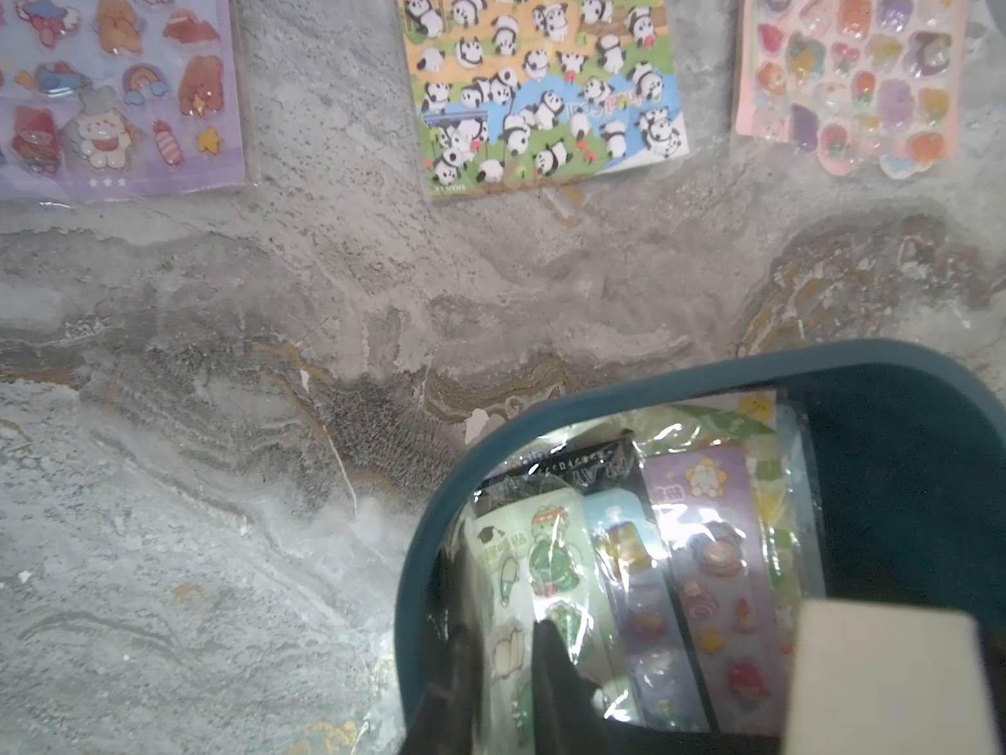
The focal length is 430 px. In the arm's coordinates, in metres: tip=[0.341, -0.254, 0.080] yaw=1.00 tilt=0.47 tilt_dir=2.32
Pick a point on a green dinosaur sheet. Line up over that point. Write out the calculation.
Green dinosaur sheet: at (557, 556)
Where the gripper would land: (482, 540)
Error right in the picture ~ 0.022 m
Error up in the picture ~ 0.002 m
Picture right, in the arm's axes = (cos(yaw), sin(yaw)) = (cos(1.00), sin(1.00)) = (0.540, 0.841)
Picture up, in the arm's axes = (-sin(yaw), cos(yaw)) = (-0.841, 0.540)
Move = error right * picture right + error up * picture up = 0.022 * (0.540, 0.841) + 0.002 * (-0.841, 0.540) = (0.010, 0.020) m
Goal = tip + move = (0.341, -0.254) + (0.010, 0.020) = (0.351, -0.234) m
Length of the move = sqrt(0.010**2 + 0.020**2) = 0.022 m
Lined up to begin with (within 0.02 m)? 0.022 >= 0.02, so no
